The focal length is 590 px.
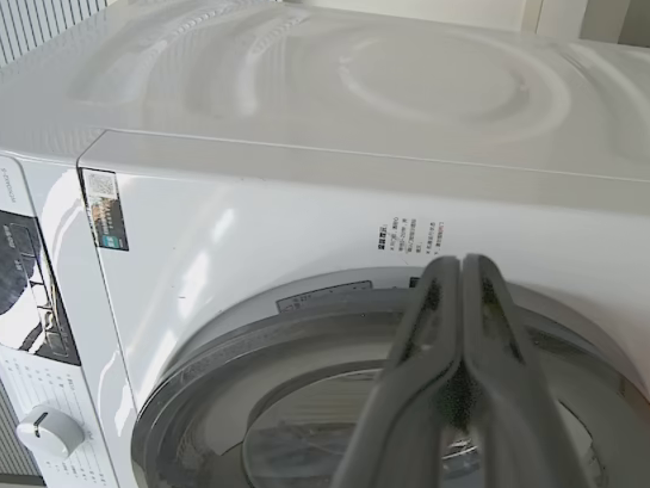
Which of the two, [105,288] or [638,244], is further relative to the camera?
[105,288]

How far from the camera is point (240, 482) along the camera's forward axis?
605 mm

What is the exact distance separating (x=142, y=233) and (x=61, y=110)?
128 millimetres

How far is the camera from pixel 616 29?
1.073 m

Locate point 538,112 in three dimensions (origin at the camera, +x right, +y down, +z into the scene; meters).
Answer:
(0.201, -0.125, 0.531)

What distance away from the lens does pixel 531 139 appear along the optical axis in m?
0.480

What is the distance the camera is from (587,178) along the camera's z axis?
1.392ft

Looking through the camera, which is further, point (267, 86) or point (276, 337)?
point (267, 86)

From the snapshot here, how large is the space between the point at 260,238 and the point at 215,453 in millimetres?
233

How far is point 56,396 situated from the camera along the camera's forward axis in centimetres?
58.4

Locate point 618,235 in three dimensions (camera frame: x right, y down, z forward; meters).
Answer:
(0.211, -0.006, 0.397)

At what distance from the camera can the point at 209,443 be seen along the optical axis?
1.815 feet

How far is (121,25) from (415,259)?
44.8cm

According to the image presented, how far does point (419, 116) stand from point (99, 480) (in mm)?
479

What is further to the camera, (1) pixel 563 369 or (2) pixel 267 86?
(2) pixel 267 86

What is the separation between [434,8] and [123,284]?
101.3 cm

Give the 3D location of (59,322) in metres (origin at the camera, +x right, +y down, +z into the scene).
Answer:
(-0.211, 0.063, 0.529)

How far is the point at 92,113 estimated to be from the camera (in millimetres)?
498

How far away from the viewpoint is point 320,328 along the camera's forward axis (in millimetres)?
427

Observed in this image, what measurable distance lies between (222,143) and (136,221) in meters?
0.082

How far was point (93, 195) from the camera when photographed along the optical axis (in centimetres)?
44.8
